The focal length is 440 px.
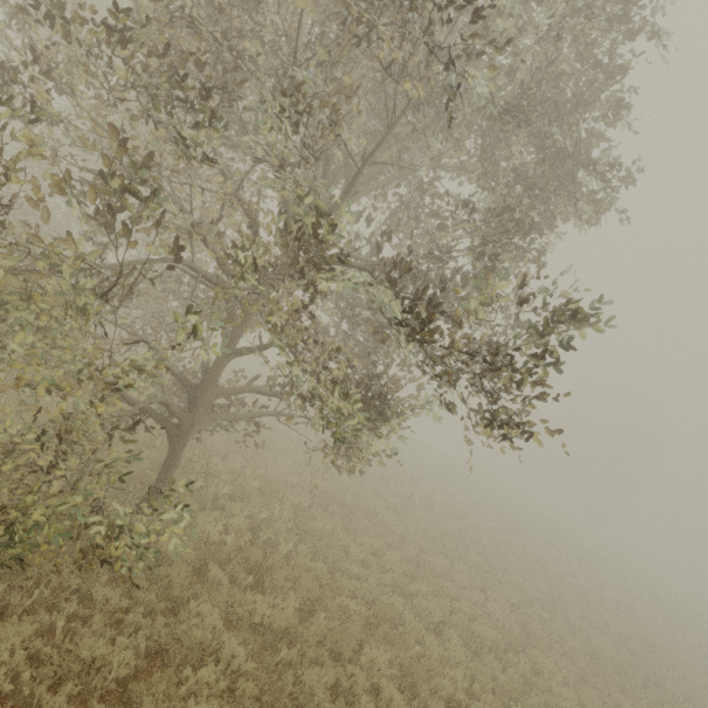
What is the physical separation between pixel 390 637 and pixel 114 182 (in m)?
8.98

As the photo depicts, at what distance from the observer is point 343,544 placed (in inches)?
452

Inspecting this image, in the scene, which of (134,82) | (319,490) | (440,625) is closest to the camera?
(134,82)

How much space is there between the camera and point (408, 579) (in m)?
11.3

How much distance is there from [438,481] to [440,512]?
736 cm

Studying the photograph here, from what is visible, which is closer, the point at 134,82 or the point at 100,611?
the point at 134,82

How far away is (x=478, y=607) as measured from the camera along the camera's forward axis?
1178cm

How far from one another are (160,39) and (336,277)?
286 cm

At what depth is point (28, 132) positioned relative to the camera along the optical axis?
13.4 ft

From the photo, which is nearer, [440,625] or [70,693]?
[70,693]

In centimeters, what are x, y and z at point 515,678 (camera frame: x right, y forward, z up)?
(356, 918, -713)

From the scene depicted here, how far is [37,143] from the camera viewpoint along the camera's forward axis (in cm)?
395

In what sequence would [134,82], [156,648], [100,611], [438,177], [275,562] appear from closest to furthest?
[134,82] < [156,648] < [100,611] < [438,177] < [275,562]

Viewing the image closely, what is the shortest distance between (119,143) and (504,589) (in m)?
15.5

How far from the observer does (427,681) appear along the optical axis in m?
7.49

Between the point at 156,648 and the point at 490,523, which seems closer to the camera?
the point at 156,648

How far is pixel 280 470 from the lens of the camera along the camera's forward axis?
13.9 meters

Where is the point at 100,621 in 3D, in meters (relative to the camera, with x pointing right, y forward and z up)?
(-3.30, 5.89, -3.52)
